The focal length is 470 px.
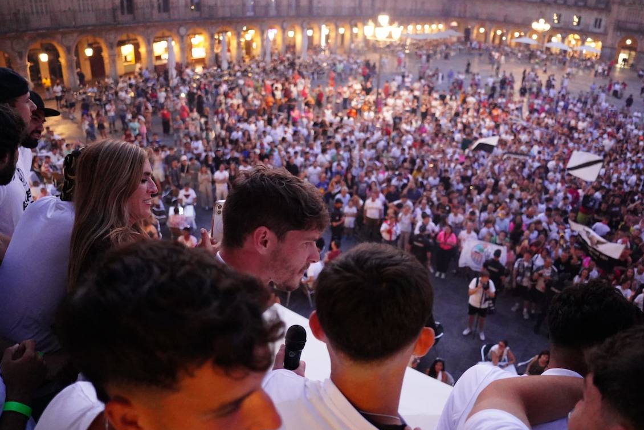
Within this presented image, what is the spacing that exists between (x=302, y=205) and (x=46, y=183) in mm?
10070

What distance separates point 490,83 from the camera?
30316mm

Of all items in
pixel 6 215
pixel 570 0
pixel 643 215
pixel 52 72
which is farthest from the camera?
pixel 570 0

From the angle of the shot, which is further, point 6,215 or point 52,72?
point 52,72

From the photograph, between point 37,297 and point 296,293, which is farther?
point 296,293

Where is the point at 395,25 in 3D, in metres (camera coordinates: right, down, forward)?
(3.01, -7.70, 18.75)

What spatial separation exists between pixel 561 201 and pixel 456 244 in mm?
3973

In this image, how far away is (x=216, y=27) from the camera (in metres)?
29.7

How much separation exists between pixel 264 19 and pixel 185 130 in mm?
18736

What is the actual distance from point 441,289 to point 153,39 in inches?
980

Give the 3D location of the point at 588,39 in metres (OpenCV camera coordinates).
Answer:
(25.43, -16.72, 43.12)

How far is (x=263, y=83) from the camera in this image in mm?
23045

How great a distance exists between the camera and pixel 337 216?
425 inches

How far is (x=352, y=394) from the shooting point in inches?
58.0

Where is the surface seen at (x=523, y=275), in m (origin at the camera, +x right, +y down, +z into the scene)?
(3.96, 1.19, 9.06)

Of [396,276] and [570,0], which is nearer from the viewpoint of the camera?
[396,276]

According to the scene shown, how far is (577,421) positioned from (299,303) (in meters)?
7.71

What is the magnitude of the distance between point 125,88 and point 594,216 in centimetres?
1833

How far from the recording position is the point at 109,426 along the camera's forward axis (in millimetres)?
1365

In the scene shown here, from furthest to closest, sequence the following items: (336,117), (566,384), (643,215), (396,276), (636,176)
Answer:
(336,117), (636,176), (643,215), (566,384), (396,276)

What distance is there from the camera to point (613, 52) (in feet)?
131

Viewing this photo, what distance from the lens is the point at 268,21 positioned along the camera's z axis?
32602mm

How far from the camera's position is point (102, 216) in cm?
213
